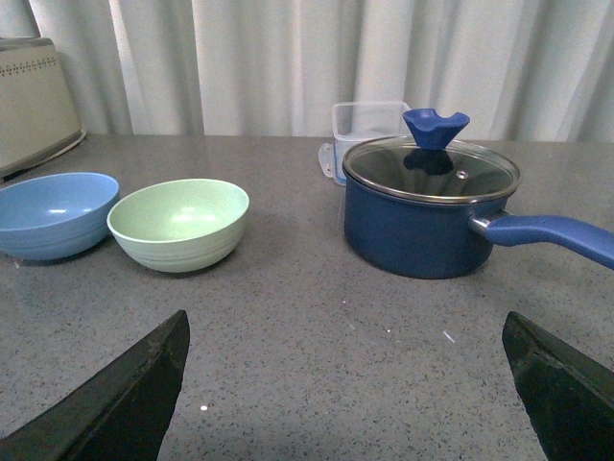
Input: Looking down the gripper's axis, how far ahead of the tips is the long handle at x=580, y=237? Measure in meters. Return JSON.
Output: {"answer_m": 0.141}
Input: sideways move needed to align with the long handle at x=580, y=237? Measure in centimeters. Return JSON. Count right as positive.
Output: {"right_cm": 17.2}
